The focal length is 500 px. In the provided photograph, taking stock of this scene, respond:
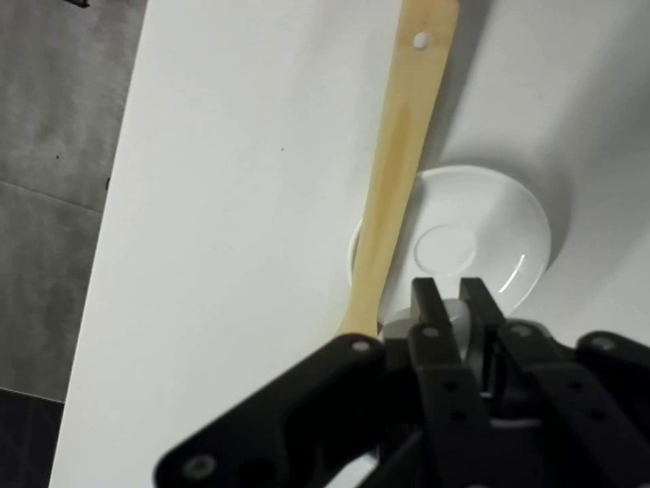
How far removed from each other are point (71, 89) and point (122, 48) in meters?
0.162

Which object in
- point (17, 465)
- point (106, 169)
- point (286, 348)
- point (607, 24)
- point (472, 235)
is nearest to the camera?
point (607, 24)

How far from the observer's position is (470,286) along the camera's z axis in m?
0.156

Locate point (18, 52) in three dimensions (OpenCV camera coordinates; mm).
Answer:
(-657, -412, 1125)

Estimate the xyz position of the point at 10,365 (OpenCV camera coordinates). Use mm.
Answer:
(-980, 381, 1632)

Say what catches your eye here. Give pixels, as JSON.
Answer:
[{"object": "mug", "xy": [458, 319]}]

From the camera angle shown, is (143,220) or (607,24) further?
(143,220)

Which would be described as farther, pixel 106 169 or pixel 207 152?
pixel 106 169

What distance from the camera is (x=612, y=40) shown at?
0.244 meters

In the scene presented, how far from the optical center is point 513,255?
0.977ft

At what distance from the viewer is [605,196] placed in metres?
0.290

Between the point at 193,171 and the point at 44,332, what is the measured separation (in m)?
1.518

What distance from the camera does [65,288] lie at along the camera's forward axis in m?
1.469

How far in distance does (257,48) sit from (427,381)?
8.08 inches

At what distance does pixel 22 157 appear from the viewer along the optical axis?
1257 millimetres

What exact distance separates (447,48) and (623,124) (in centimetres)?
12.5

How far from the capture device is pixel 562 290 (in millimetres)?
327

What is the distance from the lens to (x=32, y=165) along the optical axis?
1.267 meters
